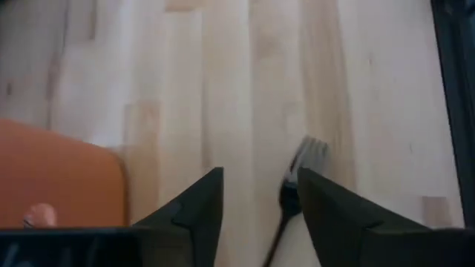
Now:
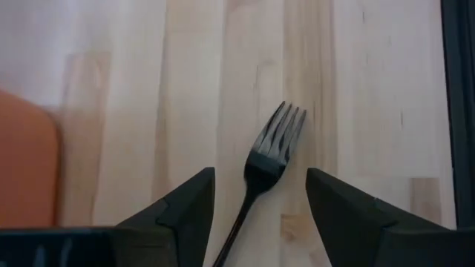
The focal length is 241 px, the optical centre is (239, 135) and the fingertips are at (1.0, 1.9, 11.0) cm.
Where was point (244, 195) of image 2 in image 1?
[280, 218]
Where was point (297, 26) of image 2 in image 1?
[313, 70]
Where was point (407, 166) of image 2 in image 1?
[418, 186]
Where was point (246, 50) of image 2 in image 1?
[271, 94]
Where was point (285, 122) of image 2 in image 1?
[309, 153]
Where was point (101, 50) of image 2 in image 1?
[151, 99]
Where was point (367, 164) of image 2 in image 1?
[383, 185]
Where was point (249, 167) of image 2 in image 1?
[283, 195]
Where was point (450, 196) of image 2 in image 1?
[459, 213]
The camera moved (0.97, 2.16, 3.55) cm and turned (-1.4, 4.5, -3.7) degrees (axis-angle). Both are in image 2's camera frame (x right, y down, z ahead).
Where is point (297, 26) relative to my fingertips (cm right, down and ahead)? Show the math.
Match in image 1: (313, 70)
Lens distortion: small
With the camera's turn undone = (313, 70) rotated by (1.4, -4.5, 3.7) degrees = (297, 69)
Shift in y = 69 - 26 = 43 px
Pixels from centre = 69 - 135 = -66 px
Depth = (focal length * move down - pixels from centre * move ahead) / shift = (241 * 2.16 - (-66) * 3.55) / 43 = (520.56 - (-234.3)) / 43 = 754.86 / 43 = 17.6 cm
Right of the camera = (x - centre x) * depth / focal length = (297 - 239) * 17.6 / 241 = 4.2 cm
Down from the camera = (y - centre y) * depth / focal length = (26 - 135) * 17.6 / 241 = -8.0 cm
From the fingertips = (right, down, depth) - fingertips = (4.2, -8.0, 17.6) - (1.0, 1.9, 11.0) = (3.2, -9.9, 6.6) cm
If I closed now, would that point be between the fingertips? no
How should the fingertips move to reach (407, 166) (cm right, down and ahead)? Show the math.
Match in image 1: (418, 186)
Lens distortion: small
With the camera's turn undone = (418, 186) rotated by (1.4, -4.5, 3.7) degrees = (386, 188)
Shift in y = 188 - 166 = 22 px
Pixels from centre = 188 - 135 = 53 px
Depth = (focal length * move down - pixels from centre * move ahead) / shift = (241 * 2.16 - 53 * 3.55) / 22 = (520.56 - 188.15) / 22 = 332.41 / 22 = 15.1 cm
Right of the camera = (x - centre x) * depth / focal length = (407 - 239) * 15.1 / 241 = 10.5 cm
Down from the camera = (y - centre y) * depth / focal length = (166 - 135) * 15.1 / 241 = 1.9 cm
From the fingertips = (right, down, depth) - fingertips = (10.5, 1.9, 15.1) - (1.0, 1.9, 11.0) = (9.5, 0.0, 4.1) cm
If I closed now, would that point be between the fingertips? no
